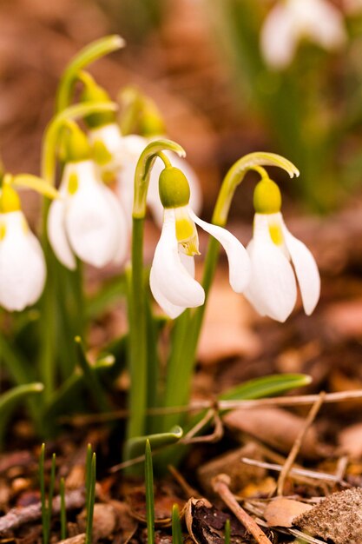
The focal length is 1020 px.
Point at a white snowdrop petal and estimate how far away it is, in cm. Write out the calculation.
Location: (270, 275)
Endpoints: (257, 214), (279, 321)
Span in the image = √((279 − 257)² + (321 − 214)²) = 109 px
Physical span ≈ 2.0 cm
Distance from the camera = focal length × physical span / span in the image = 1020 × 2.0 / 109 = 18.7 cm
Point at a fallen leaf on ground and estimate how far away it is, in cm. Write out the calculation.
Location: (275, 429)
Endpoints: (227, 414), (325, 447)
Span in the image = √((325 − 227)² + (447 − 414)²) = 103 px
Physical span ≈ 2.4 cm
Distance from the camera = focal length × physical span / span in the image = 1020 × 2.4 / 103 = 23.8 cm
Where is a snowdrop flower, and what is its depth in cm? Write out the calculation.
Location: (185, 247)
Endpoints: (173, 167), (195, 306)
Span in the image = √((195 − 173)² + (306 − 167)²) = 141 px
Physical span ≈ 2.5 cm
Distance from the camera = focal length × physical span / span in the image = 1020 × 2.5 / 141 = 18.1 cm
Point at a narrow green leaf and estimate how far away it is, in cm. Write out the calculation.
Location: (266, 387)
Endpoints: (219, 397), (310, 377)
Span in the image = √((310 − 219)² + (397 − 377)²) = 93 px
Physical span ≈ 2.0 cm
Distance from the camera = focal length × physical span / span in the image = 1020 × 2.0 / 93 = 21.9 cm
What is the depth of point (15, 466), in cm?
22.5
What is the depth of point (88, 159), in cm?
21.1
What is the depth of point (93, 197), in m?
0.208
